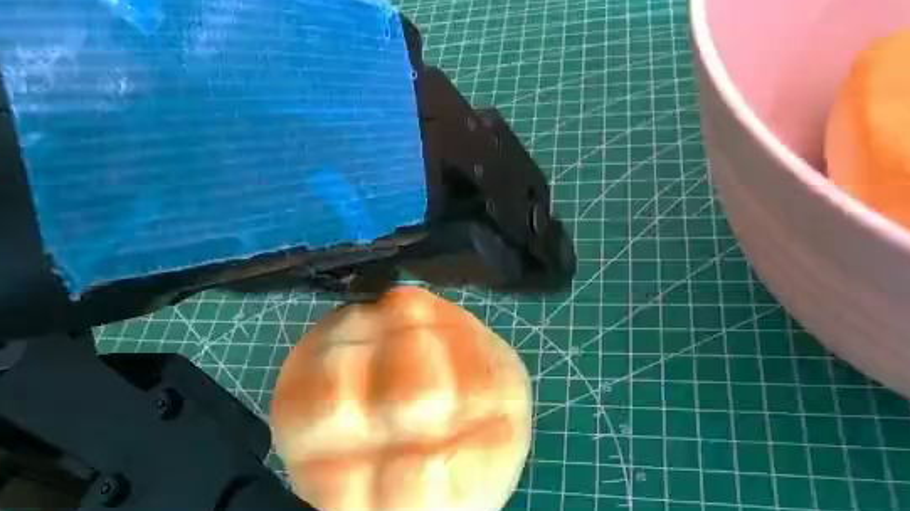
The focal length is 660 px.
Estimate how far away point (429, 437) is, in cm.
16.5
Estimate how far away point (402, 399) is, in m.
0.166
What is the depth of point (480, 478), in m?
0.165
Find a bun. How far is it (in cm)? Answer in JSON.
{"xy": [402, 421], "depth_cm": 16.6}
